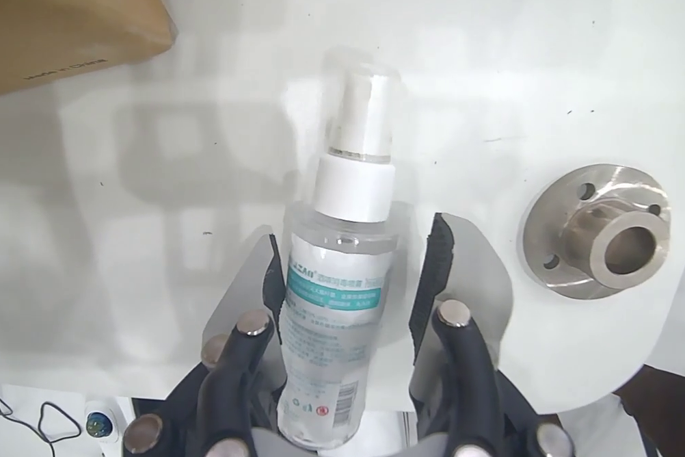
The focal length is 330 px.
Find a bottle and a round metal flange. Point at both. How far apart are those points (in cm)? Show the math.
Bottle: at (344, 241), depth ≈ 10.5 cm
Round metal flange: at (596, 236), depth ≈ 11.1 cm
Gap in the image plane ≈ 8.7 cm
Depth gap = 11.1 - 10.5 = 0.6 cm
Total distance = sqrt(gap in the image plane^2 + depth gap^2) = sqrt(8.7^2 + 0.6^2) = 8.7 cm
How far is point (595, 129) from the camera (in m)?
0.120
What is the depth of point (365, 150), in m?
0.104
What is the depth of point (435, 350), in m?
0.083
